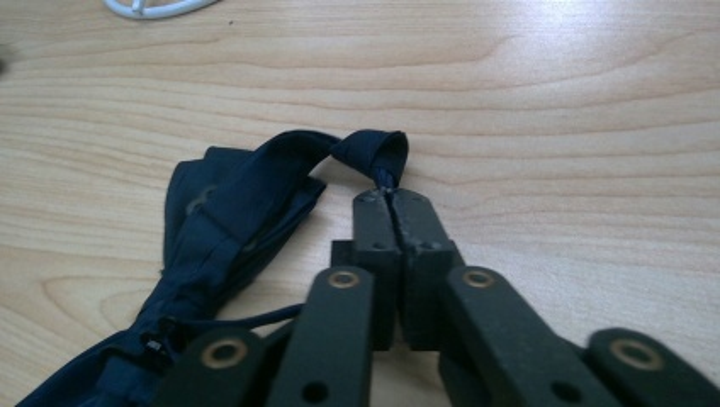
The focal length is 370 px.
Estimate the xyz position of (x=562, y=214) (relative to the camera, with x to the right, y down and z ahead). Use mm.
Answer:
(59, 3, 105)

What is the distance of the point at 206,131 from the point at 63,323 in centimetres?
8.7

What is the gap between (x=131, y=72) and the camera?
187 mm

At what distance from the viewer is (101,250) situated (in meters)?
0.139

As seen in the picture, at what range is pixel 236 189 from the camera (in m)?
0.105

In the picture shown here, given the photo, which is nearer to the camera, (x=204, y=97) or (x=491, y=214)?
(x=491, y=214)

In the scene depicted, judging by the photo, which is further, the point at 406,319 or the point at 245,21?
the point at 245,21

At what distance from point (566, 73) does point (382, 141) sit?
0.250 feet

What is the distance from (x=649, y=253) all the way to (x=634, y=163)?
1.09 inches

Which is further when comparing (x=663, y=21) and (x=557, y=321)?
(x=663, y=21)

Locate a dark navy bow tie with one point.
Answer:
(230, 229)

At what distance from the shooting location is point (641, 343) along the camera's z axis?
5.6cm

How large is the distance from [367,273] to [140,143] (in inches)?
5.42

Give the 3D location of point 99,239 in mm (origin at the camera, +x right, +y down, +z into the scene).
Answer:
(-100, 14, 142)

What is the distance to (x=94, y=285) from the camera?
0.133 meters

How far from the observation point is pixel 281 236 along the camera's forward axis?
10.7cm

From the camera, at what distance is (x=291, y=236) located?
0.112 metres

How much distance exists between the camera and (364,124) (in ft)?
0.447
